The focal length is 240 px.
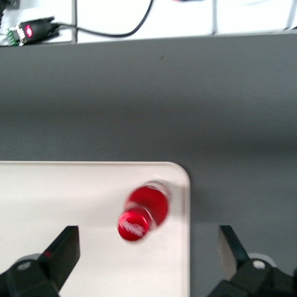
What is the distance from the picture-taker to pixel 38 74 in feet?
1.361

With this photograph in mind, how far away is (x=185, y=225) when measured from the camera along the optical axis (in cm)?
37.5

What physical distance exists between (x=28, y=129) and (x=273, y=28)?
0.500 metres

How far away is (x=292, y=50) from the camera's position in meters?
0.378

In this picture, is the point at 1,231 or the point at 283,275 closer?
the point at 283,275

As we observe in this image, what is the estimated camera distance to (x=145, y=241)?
38.0cm

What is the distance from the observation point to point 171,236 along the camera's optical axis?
0.376m

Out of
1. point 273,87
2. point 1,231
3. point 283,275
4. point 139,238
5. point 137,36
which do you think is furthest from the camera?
point 137,36

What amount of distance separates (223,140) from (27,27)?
0.439 meters

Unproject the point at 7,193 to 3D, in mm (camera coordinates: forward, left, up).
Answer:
(405, 234, -75)

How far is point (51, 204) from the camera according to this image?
39.7cm

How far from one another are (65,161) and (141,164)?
12.6 centimetres

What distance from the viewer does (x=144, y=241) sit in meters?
0.380

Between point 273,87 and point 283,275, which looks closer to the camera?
point 283,275

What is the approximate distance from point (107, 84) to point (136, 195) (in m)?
0.199

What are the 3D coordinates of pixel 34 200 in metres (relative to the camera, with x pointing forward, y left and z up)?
(0.400, 0.187, -0.086)

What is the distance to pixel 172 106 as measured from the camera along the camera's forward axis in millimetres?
390

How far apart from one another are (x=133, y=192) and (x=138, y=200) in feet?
0.090

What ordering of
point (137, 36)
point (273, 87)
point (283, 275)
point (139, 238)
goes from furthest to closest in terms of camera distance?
point (137, 36) > point (273, 87) > point (139, 238) > point (283, 275)

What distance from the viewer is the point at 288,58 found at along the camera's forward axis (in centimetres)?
37.7

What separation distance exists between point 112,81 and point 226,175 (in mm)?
243

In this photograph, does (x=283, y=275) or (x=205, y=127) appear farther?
(x=205, y=127)

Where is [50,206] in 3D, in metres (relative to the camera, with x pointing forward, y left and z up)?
(0.397, 0.159, -0.095)
